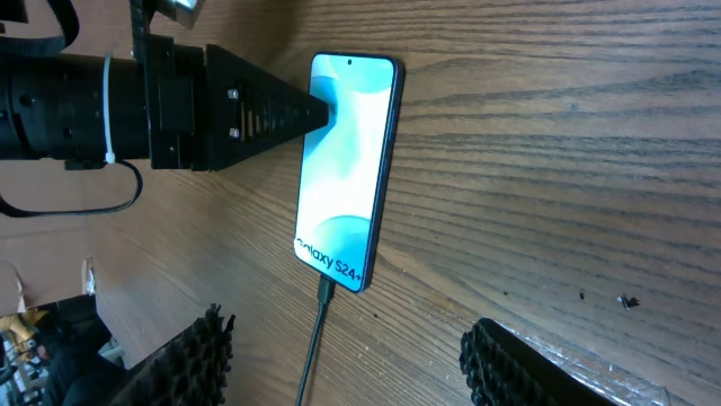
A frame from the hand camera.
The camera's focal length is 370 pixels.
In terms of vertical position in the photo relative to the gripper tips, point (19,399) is further down.
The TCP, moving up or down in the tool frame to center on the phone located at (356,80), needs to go 0.045 meters up.
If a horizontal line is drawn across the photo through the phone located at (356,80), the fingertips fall below it.
